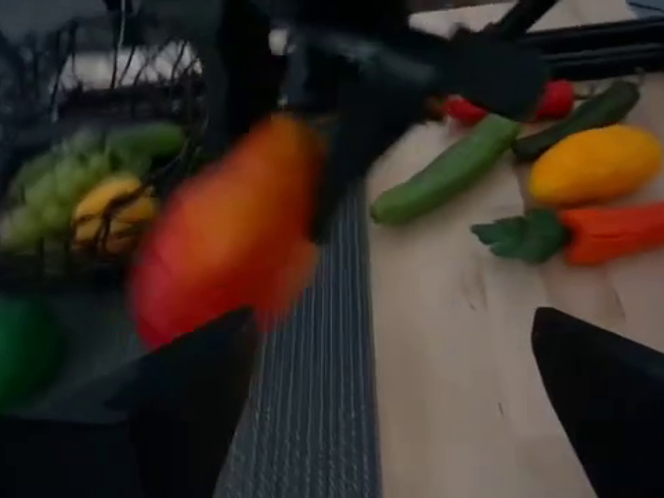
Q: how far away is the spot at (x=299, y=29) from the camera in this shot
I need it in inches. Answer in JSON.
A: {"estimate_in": 7.0}
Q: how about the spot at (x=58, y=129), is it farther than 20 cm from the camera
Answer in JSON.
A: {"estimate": true}
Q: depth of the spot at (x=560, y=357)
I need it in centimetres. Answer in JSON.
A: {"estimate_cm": 9.3}
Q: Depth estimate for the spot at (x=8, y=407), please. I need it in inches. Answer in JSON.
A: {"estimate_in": 12.5}
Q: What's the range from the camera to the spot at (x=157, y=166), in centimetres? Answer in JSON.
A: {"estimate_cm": 43.0}
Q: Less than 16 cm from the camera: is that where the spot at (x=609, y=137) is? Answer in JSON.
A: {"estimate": false}
